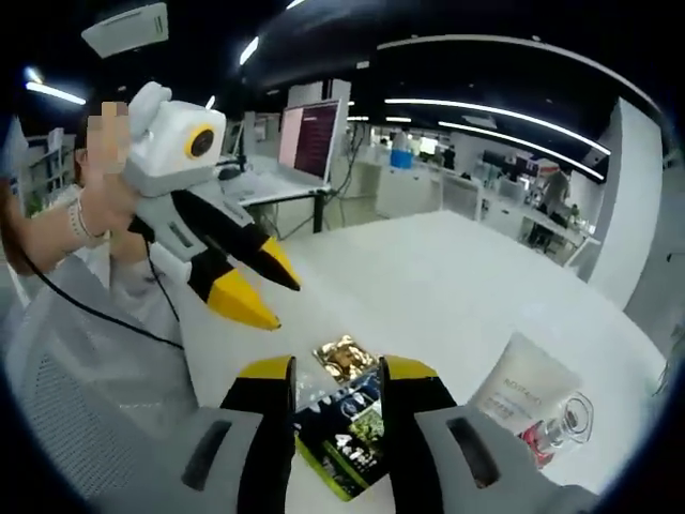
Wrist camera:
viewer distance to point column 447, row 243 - 2.2 ft
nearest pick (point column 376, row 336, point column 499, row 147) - Point column 376, row 336
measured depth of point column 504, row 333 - 1.1 ft
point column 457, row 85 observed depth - 9.3 ft
